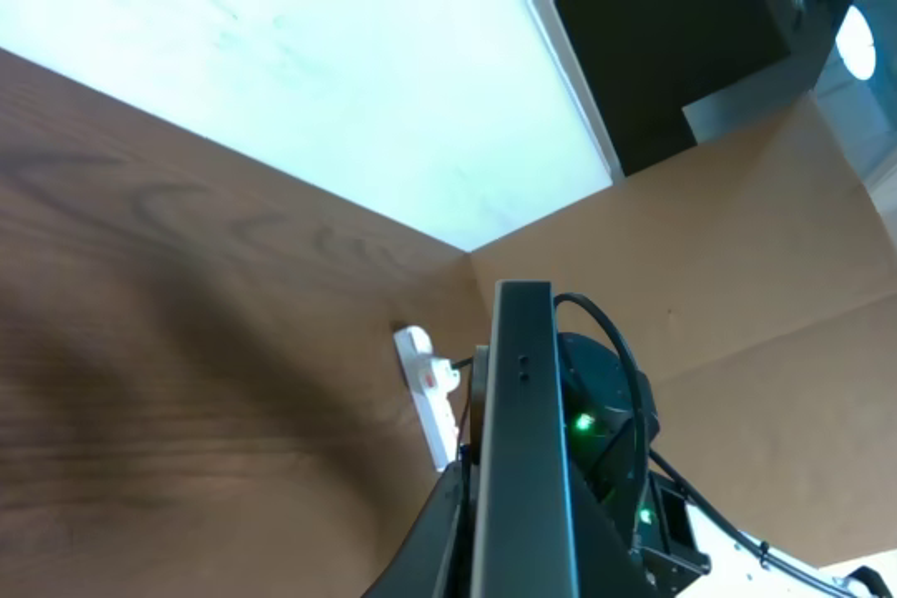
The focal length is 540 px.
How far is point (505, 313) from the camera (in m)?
0.102
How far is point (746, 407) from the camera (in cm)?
98.7
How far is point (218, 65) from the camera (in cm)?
48.2
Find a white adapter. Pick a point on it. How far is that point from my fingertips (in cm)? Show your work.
Where the fingertips would meet: pixel (523, 490), depth ≈ 9.5 cm
White adapter: pixel (431, 374), depth ≈ 73.0 cm
Ahead = object depth - fingertip depth = 73.0 - 9.5 = 63.5 cm
Right of the fingertips ≈ -13.2 cm
Down from the fingertips ≈ 6.7 cm
Total distance = sqrt(ahead^2 + right^2 + down^2) = sqrt(63.5^2 + (-13.2)^2 + 6.7^2) = 65.2 cm
